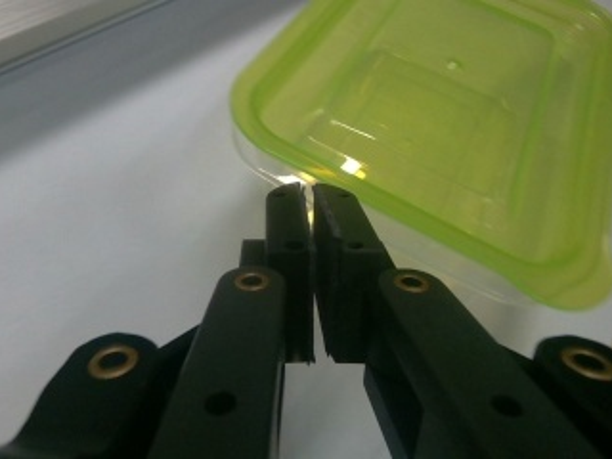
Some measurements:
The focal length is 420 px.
Operator: Camera-to-spot at (419, 423) range? Give it in millimetres. Digits only.
Robot: 64
Operator: Camera-to-spot at (306, 21) range? Give it in millimetres. Digits only.
Robot: 217
Operator: Camera-to-spot at (232, 194) range? Give it in millimetres. Digits only.
Robot: 161
Operator: Camera-to-spot at (339, 421) range? Give it in millimetres. Digits only.
Robot: 127
Operator: Camera-to-spot at (77, 123) range? Give it in millimetres. Digits only.
Robot: 164
Operator: Camera-to-spot at (280, 131) range? Give it in millimetres. Digits only.
Robot: 184
